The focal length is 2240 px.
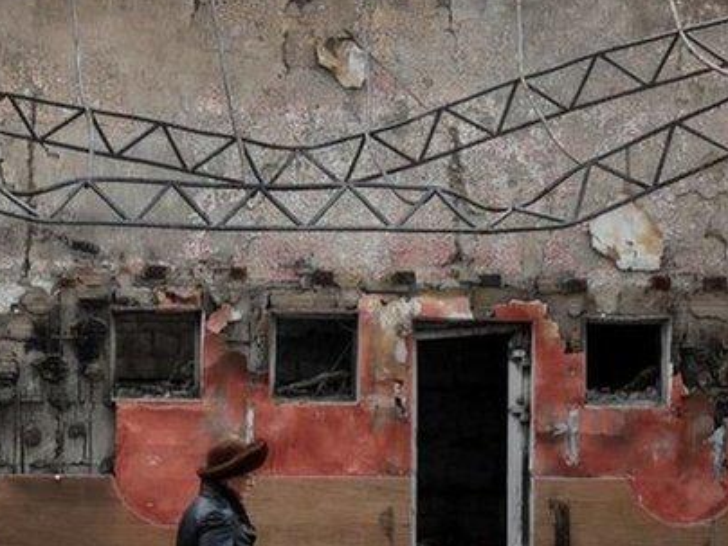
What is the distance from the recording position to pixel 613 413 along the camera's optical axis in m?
17.6

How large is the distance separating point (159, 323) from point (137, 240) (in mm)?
691

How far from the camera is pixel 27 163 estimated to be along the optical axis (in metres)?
17.5

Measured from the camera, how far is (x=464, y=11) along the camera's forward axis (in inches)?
701

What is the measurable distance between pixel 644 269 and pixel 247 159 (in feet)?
12.0

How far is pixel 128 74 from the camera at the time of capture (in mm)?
17574

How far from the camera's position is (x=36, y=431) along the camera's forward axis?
57.0ft

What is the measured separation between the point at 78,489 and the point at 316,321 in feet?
7.52

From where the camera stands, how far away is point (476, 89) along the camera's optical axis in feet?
58.2

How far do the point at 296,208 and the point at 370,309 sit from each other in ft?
3.40

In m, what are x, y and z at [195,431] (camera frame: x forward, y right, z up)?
(17.43, -1.31, -1.23)

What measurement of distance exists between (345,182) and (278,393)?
2.67m

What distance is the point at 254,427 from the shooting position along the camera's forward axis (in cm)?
1746

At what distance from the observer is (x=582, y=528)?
1751cm

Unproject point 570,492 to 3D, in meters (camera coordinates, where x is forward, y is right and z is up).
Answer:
(17.53, 1.62, -1.72)

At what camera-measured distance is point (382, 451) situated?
17.5 metres

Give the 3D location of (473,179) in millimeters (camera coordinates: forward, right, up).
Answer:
(17716, 860, 739)

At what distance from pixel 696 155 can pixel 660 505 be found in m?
2.78
